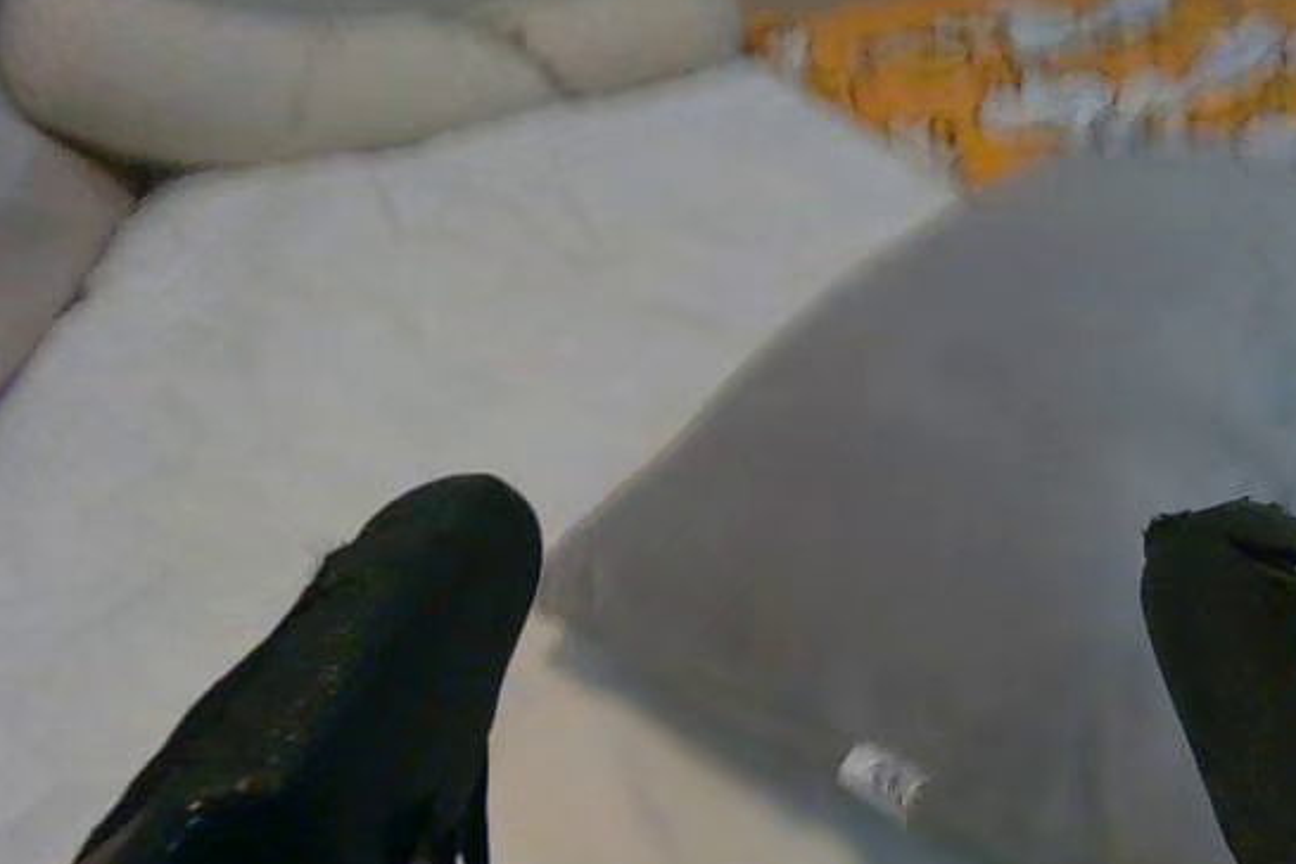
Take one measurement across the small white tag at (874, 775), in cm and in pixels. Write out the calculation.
Physical size ≈ 2.2 cm
Endpoints: (845, 761), (918, 797)
Size in the image = sqrt((918 - 845)^2 + (797 - 761)^2) = 81 px
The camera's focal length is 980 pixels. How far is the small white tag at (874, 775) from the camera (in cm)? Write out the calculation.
Depth = focal length * physical size / size in the image = 980 * 2.2 / 81 = 26.6 cm
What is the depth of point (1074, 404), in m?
0.29
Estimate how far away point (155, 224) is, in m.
0.89
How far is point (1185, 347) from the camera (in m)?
0.31
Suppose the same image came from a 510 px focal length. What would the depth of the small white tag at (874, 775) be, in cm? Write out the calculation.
Depth = focal length * physical size / size in the image = 510 * 2.2 / 81 = 13.9 cm
